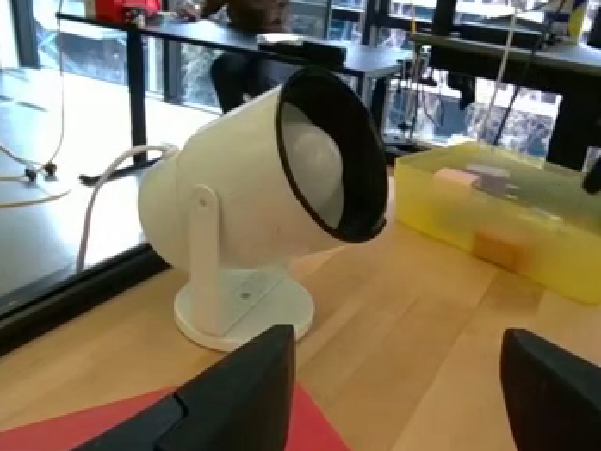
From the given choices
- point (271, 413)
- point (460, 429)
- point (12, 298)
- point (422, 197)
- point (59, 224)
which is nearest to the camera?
point (271, 413)

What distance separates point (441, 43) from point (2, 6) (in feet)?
13.973

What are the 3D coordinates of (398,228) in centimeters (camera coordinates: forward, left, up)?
(61.2, -10.9, -0.3)

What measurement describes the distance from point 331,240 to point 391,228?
0.961ft

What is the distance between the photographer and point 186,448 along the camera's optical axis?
0.061m

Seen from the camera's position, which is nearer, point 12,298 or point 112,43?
point 12,298

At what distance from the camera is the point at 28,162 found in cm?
318.2

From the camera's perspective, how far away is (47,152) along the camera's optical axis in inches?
132.14

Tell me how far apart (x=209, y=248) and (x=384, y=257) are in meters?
0.238

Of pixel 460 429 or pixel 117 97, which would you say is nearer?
pixel 460 429

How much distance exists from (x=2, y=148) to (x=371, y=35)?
2.208 meters

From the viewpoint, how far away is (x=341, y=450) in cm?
31.0

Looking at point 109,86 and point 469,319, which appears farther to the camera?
point 109,86

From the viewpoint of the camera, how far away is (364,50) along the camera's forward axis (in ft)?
7.532

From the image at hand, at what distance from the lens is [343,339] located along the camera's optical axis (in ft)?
1.348

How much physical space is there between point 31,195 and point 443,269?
2.743m

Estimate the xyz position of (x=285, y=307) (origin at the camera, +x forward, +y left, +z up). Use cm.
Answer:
(43.0, 1.1, -6.3)

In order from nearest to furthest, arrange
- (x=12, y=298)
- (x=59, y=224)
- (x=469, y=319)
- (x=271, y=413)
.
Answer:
(x=271, y=413), (x=12, y=298), (x=469, y=319), (x=59, y=224)

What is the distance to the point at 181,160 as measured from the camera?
36.1 centimetres

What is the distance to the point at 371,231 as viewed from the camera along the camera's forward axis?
34.8 cm

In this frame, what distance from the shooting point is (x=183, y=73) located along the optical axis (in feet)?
12.128

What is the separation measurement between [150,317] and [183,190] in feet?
0.388

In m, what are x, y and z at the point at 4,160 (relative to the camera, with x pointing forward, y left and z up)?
(3.193, 1.613, 0.349)
